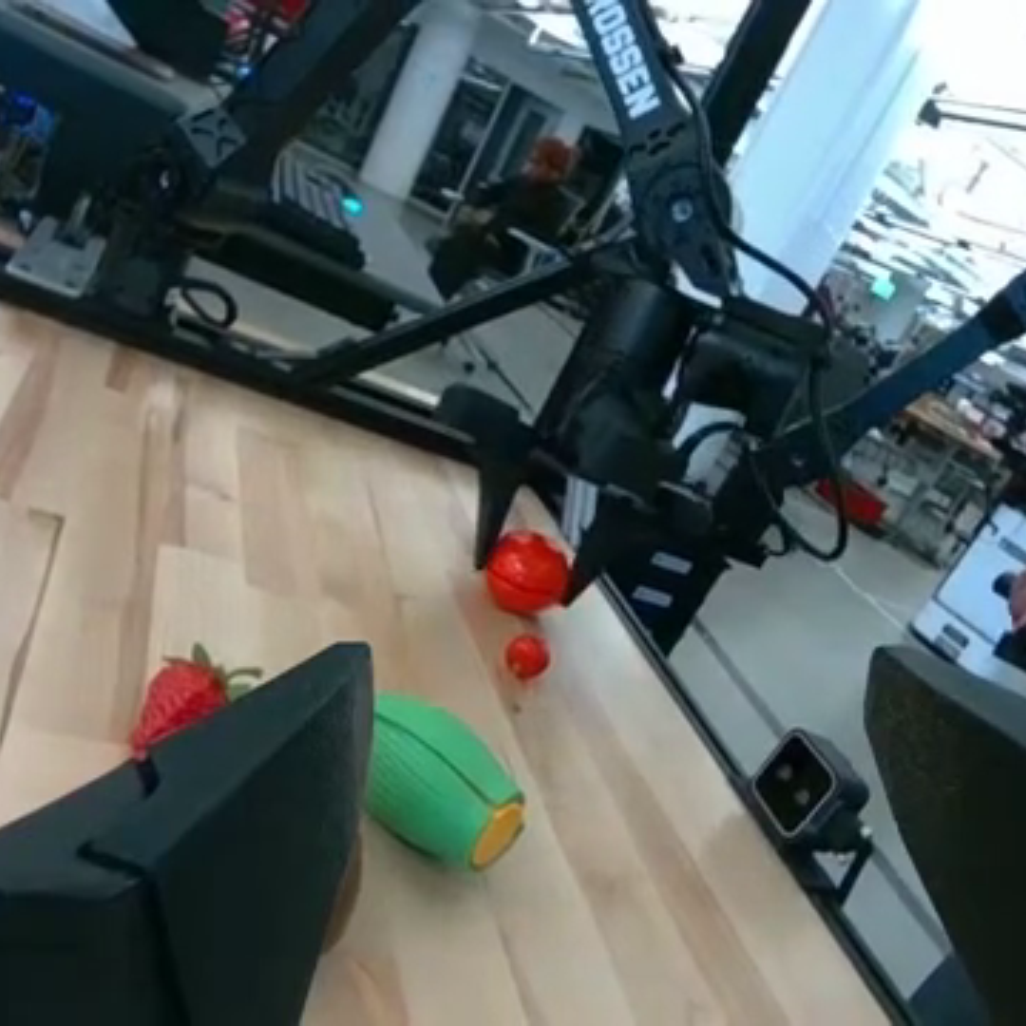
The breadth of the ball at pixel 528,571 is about 5.0 cm.
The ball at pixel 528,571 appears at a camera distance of 58.0 cm.
